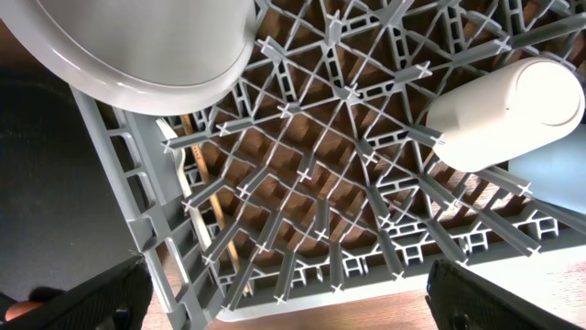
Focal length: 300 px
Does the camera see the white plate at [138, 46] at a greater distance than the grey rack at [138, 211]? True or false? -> false
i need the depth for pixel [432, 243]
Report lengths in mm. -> ~328 mm
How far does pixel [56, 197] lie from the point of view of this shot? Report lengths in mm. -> ~380 mm
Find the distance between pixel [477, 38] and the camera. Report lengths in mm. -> ~276 mm
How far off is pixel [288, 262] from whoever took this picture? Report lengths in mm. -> ~320 mm
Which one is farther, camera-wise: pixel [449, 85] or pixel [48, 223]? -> pixel [48, 223]
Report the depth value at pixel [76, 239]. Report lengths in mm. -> ~389 mm
